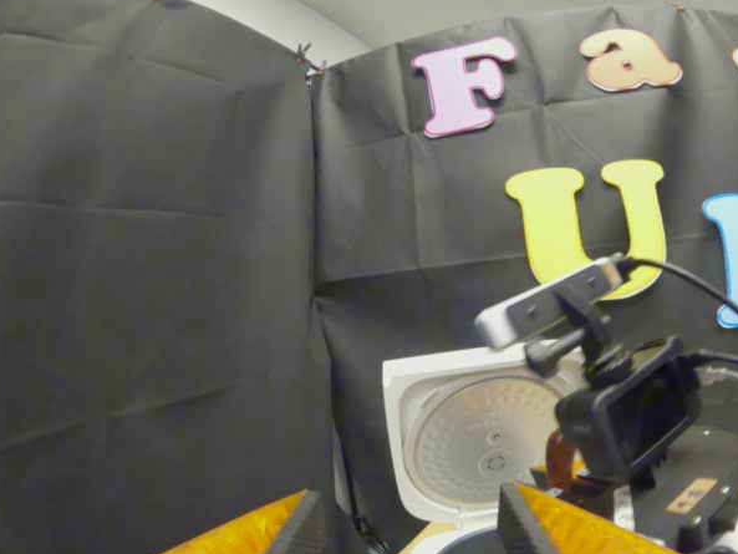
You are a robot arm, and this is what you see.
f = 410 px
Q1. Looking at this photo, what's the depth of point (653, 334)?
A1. approx. 66.6 cm

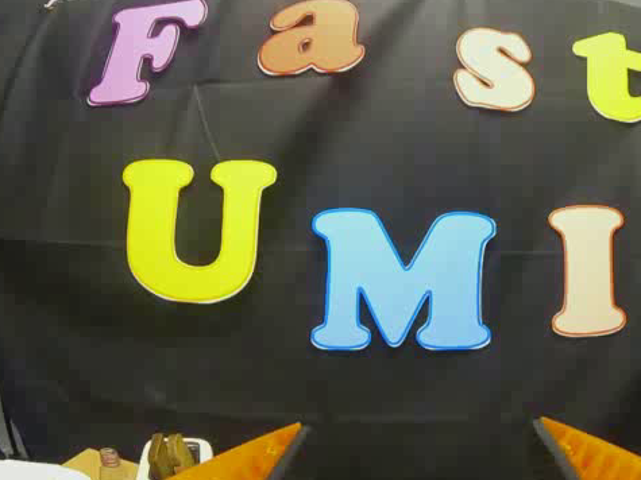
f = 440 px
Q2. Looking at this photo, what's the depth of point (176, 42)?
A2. approx. 89.4 cm

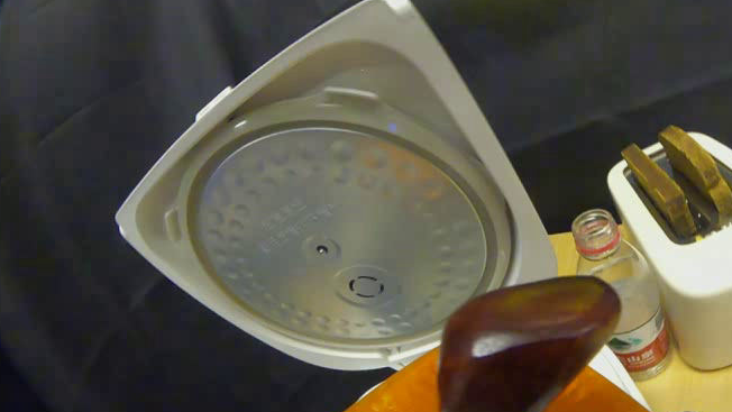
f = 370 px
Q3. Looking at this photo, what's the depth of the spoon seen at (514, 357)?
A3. approx. 5.4 cm

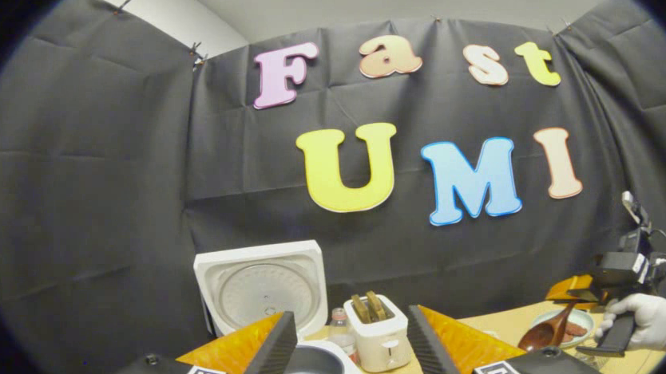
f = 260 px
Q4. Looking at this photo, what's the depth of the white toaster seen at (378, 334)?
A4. approx. 47.7 cm

